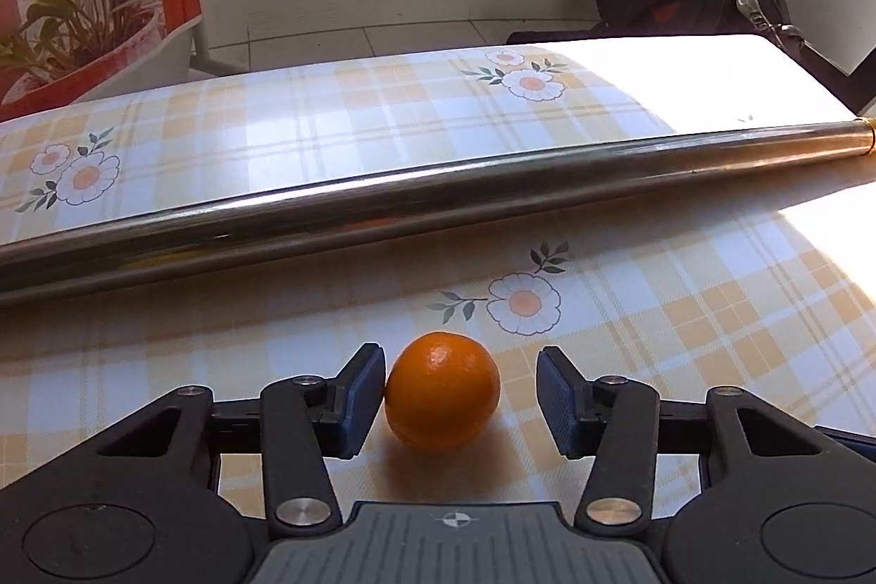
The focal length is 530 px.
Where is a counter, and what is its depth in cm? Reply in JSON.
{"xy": [715, 320], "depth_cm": 21.5}
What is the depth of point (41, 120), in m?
0.259
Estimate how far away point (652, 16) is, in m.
1.078
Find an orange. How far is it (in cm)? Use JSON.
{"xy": [443, 390], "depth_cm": 15.0}
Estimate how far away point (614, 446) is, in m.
0.077
